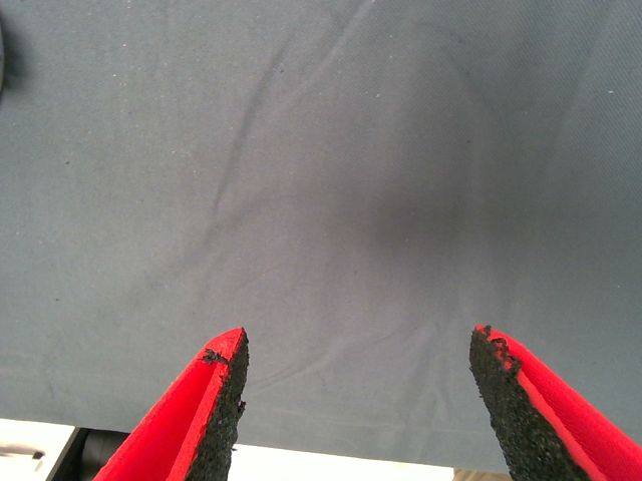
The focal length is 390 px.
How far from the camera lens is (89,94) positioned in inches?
7.30

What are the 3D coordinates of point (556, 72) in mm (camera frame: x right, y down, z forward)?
(105, -75, 175)

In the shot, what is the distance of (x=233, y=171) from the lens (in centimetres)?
20.2

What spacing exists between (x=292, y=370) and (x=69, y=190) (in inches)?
7.07

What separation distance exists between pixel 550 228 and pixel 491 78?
0.300 ft

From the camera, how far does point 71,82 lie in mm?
183

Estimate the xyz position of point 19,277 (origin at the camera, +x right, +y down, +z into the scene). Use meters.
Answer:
(-0.192, 0.026, 0.237)

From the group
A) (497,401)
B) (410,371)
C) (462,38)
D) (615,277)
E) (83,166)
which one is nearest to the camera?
(497,401)

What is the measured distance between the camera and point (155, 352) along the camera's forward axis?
0.27 meters

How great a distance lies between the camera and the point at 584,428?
0.06 m

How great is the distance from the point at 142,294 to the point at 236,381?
0.615 ft

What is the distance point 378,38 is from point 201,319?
0.20m

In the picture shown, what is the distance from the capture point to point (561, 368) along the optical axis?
0.26 metres

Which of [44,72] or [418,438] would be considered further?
[418,438]

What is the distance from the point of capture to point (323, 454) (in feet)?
1.06

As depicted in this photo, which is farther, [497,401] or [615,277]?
[615,277]

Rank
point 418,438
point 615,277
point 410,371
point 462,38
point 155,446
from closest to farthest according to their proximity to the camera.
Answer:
1. point 155,446
2. point 462,38
3. point 615,277
4. point 410,371
5. point 418,438

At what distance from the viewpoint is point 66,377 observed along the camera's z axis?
281mm

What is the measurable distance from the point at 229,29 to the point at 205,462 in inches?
6.69

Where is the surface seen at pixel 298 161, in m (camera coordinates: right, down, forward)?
(-0.015, -0.038, 0.198)

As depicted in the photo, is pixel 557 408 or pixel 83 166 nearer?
pixel 557 408

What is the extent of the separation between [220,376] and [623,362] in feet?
0.97

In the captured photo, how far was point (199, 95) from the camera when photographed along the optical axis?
0.604 feet
